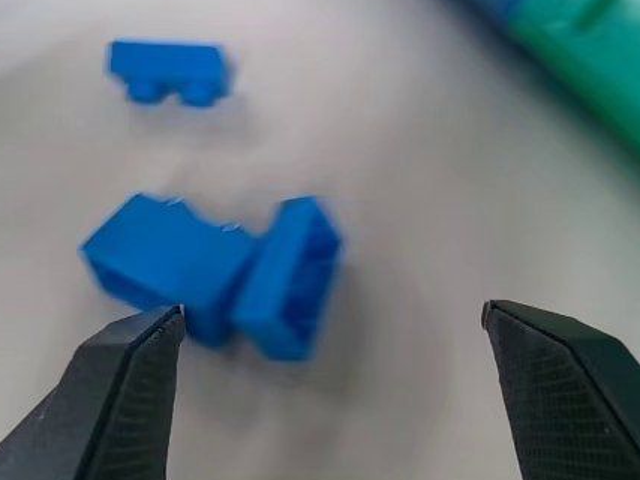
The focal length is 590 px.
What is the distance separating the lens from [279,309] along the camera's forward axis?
107 millimetres

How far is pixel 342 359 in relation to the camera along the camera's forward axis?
11.7 centimetres

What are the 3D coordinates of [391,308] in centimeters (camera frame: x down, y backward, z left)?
(1.4, -12.4, -1.5)

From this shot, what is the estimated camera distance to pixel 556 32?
131 millimetres

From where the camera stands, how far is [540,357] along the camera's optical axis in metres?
0.081

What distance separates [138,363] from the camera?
76 mm

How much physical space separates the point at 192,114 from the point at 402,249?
0.072 metres

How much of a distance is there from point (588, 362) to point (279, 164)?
0.097 m

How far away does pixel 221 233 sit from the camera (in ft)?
0.393

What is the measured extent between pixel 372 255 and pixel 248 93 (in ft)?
0.216

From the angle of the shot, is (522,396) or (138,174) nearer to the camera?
(522,396)

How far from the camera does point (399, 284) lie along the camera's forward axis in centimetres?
12.8

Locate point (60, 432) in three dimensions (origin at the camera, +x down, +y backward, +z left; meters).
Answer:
(0.021, -0.063, 0.028)

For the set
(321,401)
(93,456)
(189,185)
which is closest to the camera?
(93,456)

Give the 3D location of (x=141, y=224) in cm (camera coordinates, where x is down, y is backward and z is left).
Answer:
(-0.3, -12.2, 3.7)

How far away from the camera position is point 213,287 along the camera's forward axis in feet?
0.365

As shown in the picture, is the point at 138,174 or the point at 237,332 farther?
the point at 138,174

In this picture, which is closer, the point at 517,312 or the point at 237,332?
the point at 517,312

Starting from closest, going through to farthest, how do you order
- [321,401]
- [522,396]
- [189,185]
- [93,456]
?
[93,456] < [522,396] < [321,401] < [189,185]

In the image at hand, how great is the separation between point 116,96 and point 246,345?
9.0 cm

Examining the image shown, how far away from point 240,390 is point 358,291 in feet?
0.109

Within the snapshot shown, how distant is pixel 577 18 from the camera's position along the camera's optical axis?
12.8 cm

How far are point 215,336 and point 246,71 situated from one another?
9.1cm
